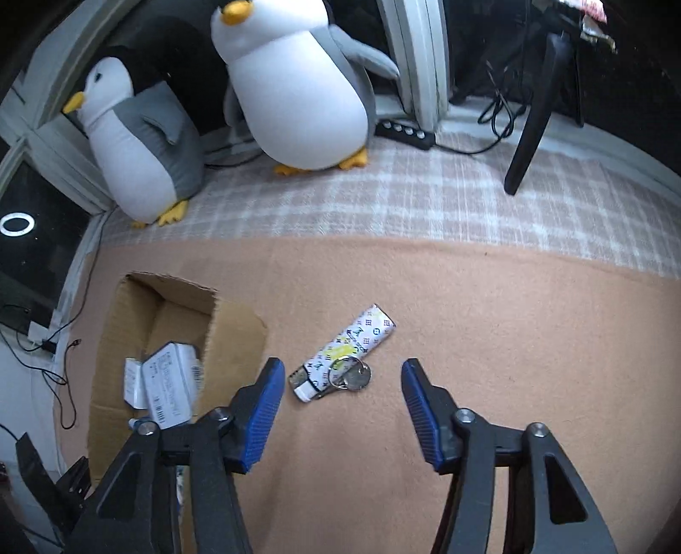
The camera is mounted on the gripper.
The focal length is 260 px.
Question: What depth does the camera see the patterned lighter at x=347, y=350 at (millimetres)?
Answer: 171 mm

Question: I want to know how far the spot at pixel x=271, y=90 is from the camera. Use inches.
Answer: 6.2 in

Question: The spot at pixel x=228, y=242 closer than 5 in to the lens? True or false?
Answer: false

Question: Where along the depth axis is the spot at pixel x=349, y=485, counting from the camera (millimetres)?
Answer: 147 mm

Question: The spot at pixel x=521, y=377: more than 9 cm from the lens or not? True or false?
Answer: true

